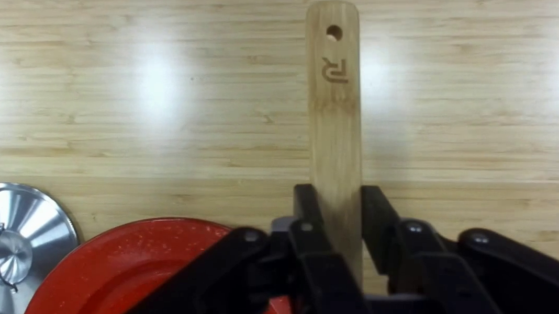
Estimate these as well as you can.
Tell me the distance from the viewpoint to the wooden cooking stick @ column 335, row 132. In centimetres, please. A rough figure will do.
16 cm
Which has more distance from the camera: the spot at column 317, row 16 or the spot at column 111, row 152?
The spot at column 111, row 152
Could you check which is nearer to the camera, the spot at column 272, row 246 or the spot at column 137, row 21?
The spot at column 272, row 246
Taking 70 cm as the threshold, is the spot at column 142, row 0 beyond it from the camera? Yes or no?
No
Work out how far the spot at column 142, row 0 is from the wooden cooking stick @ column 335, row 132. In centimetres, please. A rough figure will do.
23 cm
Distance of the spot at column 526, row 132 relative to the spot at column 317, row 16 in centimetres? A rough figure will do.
23 cm
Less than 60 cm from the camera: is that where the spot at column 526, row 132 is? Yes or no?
Yes
